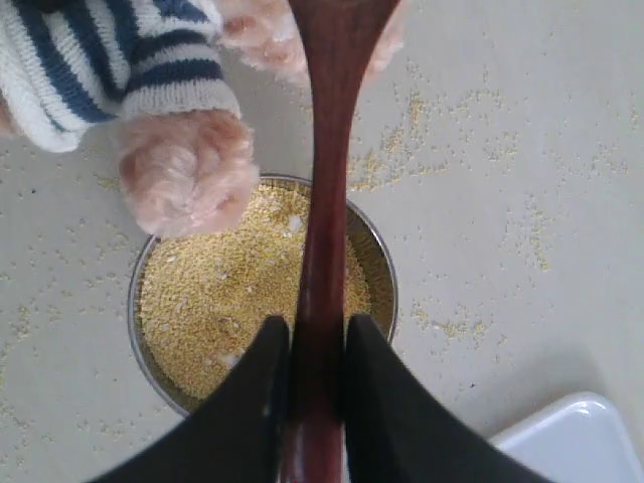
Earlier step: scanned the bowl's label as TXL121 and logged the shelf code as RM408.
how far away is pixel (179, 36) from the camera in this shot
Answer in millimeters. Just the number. 183
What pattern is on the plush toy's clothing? It has dark blue and white stripes.
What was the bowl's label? TXL121
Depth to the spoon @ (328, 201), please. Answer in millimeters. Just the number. 109
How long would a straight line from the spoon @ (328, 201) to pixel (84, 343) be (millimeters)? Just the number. 257
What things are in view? A bowl of grains, a dark red utensil, a plush toy, a white tray-like item and black gripper fingers.
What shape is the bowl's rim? The bowl's rim is round.
